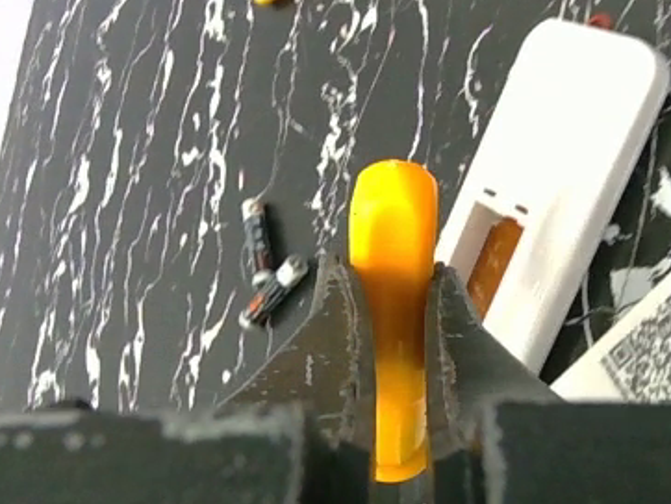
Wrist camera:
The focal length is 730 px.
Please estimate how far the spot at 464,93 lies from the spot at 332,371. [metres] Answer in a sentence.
The actual distance between the spot at 464,93 and the spot at 332,371 is close to 0.183 metres.
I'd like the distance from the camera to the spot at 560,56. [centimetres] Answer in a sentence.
The camera sees the spot at 560,56 at a depth of 20.6 centimetres.
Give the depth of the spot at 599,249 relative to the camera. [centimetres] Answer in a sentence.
Seen from the camera, the spot at 599,249 lies at a depth of 20.4 centimetres.
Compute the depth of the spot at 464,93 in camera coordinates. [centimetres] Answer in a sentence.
In this image, the depth of the spot at 464,93 is roughly 25.5 centimetres.
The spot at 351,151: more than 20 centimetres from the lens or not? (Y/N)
Y
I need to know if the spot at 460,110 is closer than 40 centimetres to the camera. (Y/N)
Y
